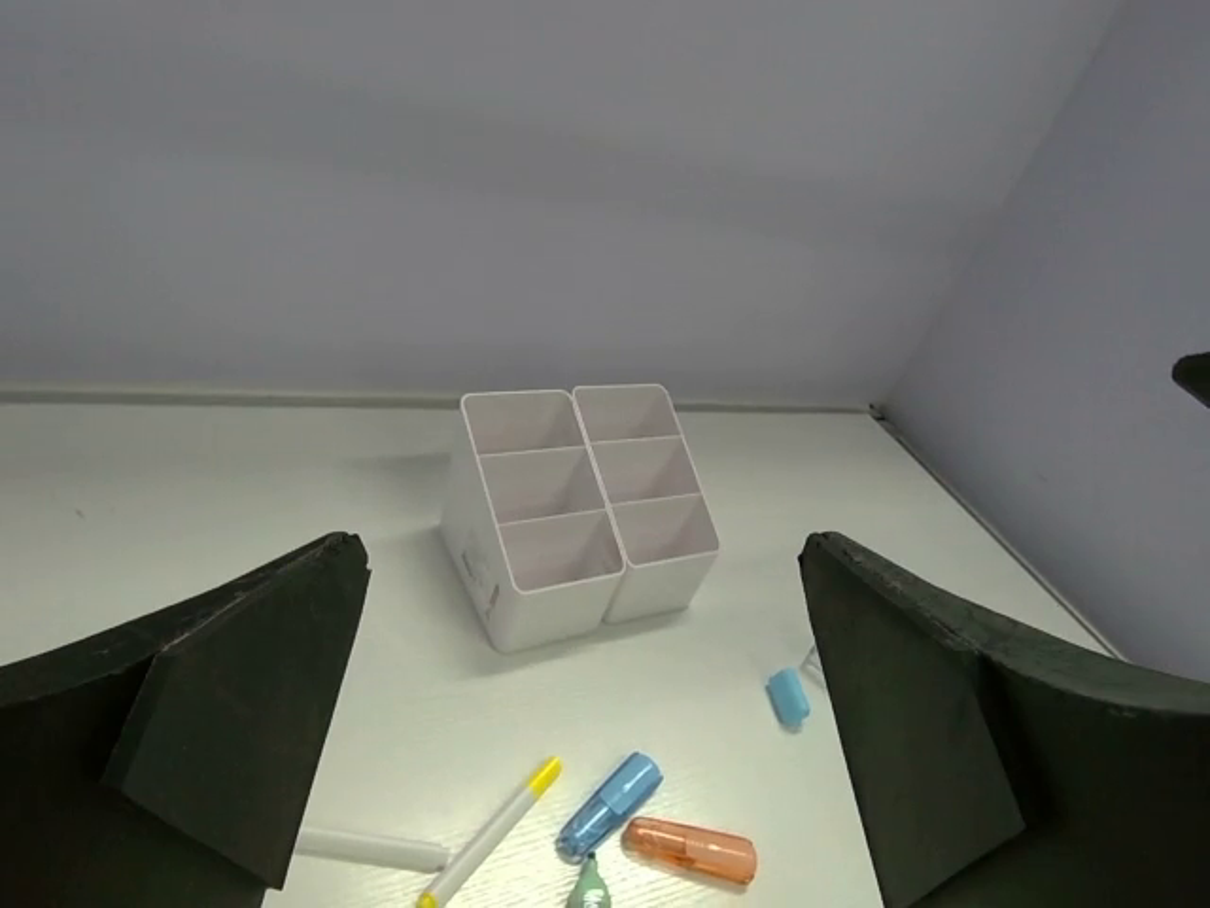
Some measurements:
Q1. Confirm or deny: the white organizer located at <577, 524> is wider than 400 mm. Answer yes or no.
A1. no

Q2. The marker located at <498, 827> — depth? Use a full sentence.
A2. By my estimate, the marker located at <498, 827> is 446 mm from the camera.

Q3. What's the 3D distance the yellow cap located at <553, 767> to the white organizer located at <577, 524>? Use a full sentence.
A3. The estimated distance from the white organizer located at <577, 524> to the yellow cap located at <553, 767> is 172 mm.

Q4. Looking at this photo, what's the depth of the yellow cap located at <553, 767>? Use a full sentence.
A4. The yellow cap located at <553, 767> lies at roughly 482 mm from the camera.

